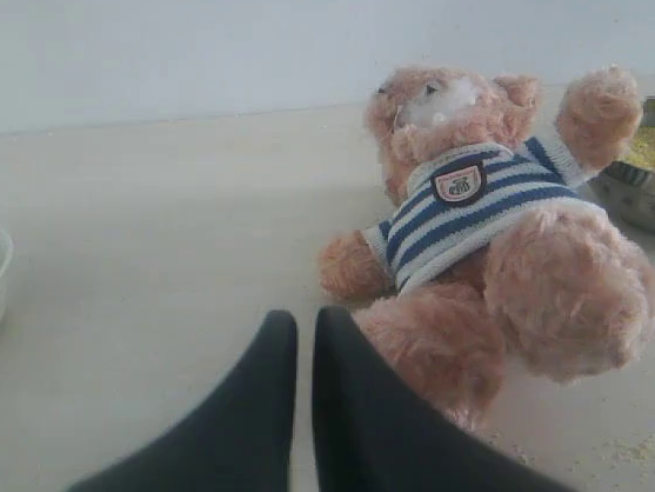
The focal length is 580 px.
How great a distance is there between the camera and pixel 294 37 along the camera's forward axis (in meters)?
0.638

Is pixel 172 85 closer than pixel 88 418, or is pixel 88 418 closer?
pixel 88 418

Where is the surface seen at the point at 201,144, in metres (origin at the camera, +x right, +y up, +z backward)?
(-0.140, 0.113, -0.636)

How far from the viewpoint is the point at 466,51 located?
0.659m

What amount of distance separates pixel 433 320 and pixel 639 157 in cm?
27.7

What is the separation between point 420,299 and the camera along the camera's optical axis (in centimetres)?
28.6

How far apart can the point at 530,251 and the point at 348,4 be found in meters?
0.448

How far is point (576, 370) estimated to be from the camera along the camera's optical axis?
25.8 cm

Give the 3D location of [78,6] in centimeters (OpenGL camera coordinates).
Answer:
(-26.7, 25.6, -60.6)

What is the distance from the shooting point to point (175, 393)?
347mm

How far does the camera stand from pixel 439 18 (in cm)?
63.3

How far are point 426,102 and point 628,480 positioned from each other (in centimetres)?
23.9

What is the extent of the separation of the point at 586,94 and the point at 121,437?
0.319m

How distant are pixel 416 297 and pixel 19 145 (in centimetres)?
57.6

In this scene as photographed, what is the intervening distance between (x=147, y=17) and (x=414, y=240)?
450 millimetres

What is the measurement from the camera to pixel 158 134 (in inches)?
26.25

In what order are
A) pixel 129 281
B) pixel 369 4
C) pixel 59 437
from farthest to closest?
pixel 369 4, pixel 129 281, pixel 59 437

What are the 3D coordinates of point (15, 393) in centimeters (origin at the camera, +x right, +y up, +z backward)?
(-19.1, -9.0, -35.5)

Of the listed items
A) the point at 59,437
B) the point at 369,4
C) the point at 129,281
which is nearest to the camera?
the point at 59,437

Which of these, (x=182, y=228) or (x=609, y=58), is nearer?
(x=182, y=228)

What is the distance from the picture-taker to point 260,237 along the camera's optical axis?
0.474 m

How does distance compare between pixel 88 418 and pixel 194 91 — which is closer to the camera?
pixel 88 418

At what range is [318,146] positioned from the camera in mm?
605
